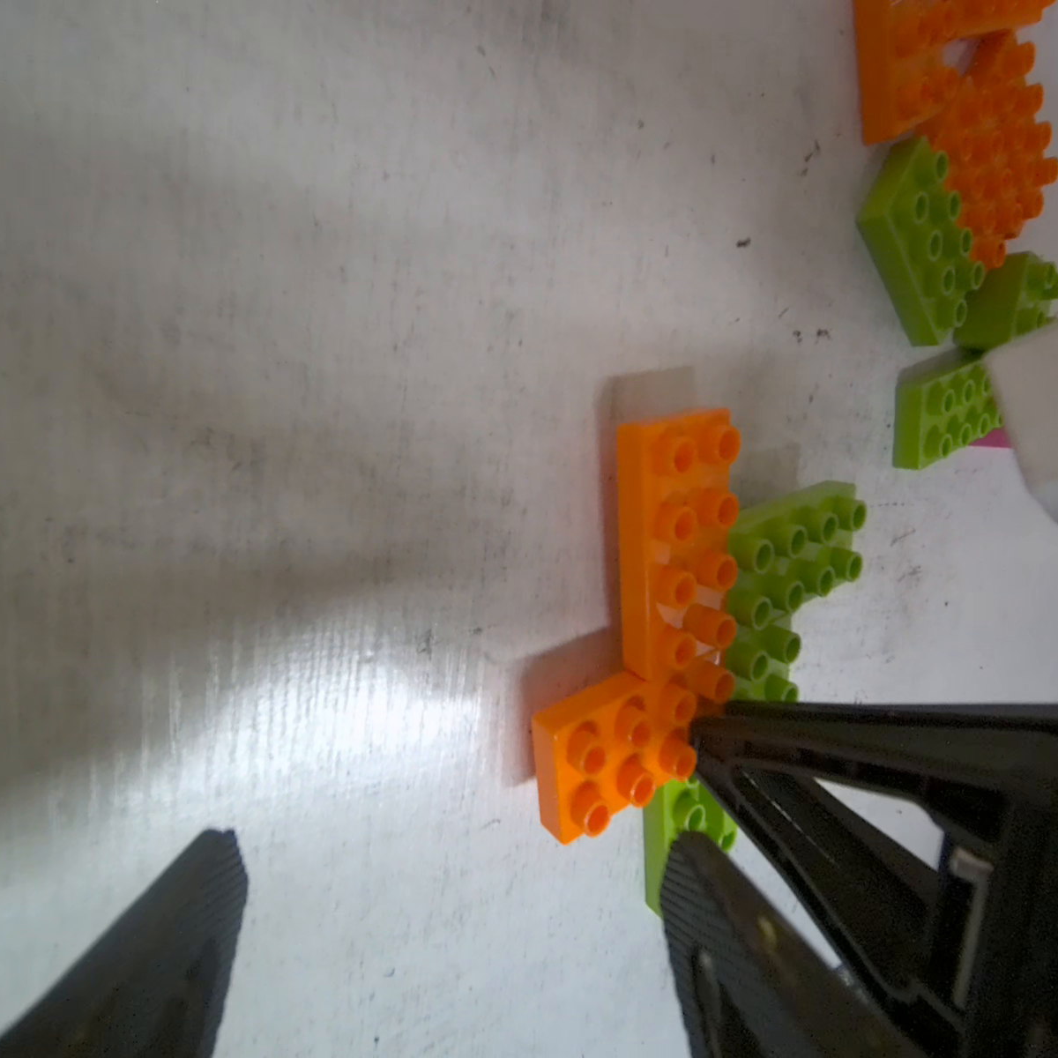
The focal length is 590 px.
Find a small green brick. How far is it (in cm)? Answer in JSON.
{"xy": [948, 409], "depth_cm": 22.3}
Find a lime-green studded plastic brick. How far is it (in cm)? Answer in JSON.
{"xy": [919, 240], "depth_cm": 19.7}
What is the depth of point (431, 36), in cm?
11.8
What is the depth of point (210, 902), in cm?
8.4
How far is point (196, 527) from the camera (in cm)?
11.1
